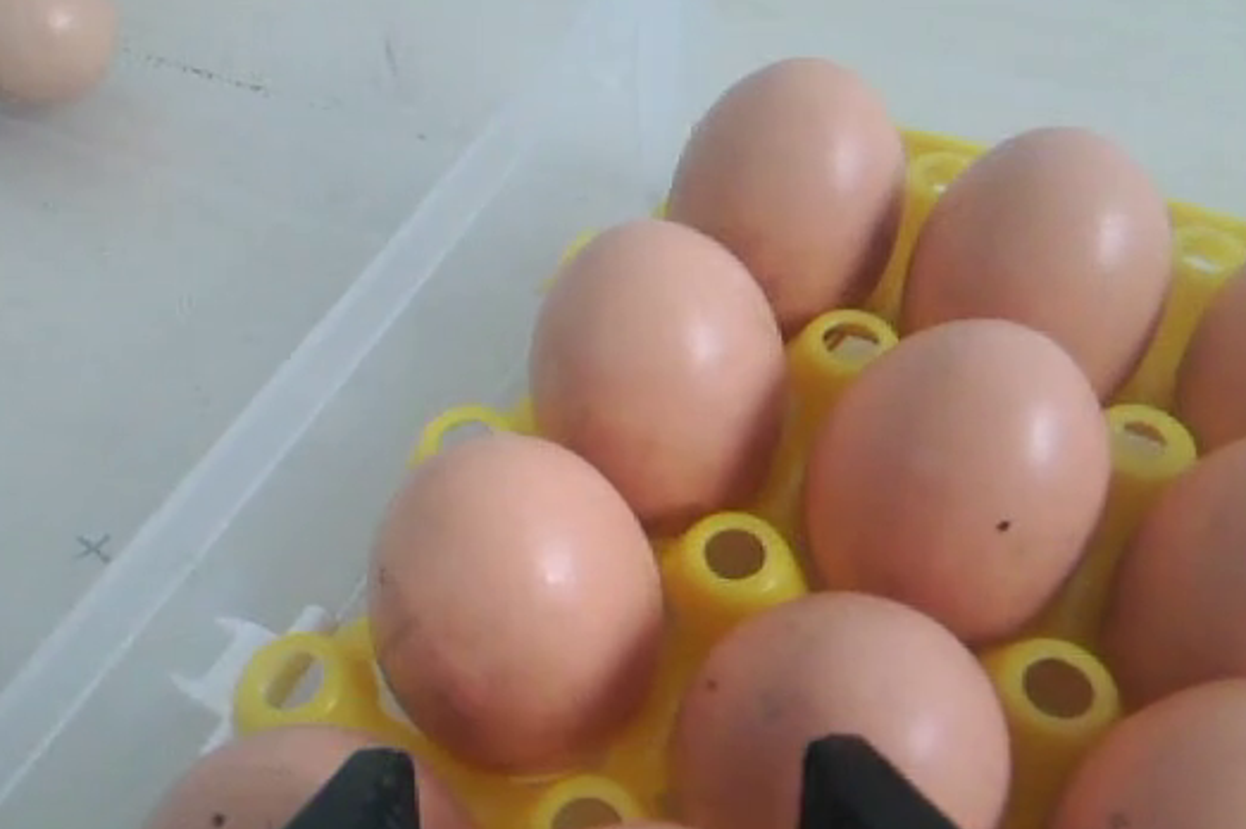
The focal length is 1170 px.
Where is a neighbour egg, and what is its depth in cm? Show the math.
Position in the image: (656, 337)
Opposite edges: (557, 276), (768, 458)
Span in the image = √((768 − 557)² + (458 − 276)²) = 279 px
True span ≈ 4.4 cm
Distance from the camera = focal length × true span ÷ span in the image = 1170 × 4.4 ÷ 279 = 18.5 cm
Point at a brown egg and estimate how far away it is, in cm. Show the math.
Position in the image: (1049, 239)
Opposite edges: (932, 210), (1165, 287)
Span in the image = √((1165 − 932)² + (287 − 210)²) = 245 px
True span ≈ 3.8 cm
Distance from the camera = focal length × true span ÷ span in the image = 1170 × 3.8 ÷ 245 = 18.1 cm
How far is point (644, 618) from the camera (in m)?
0.162
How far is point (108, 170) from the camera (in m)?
0.303
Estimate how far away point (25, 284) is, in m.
0.281
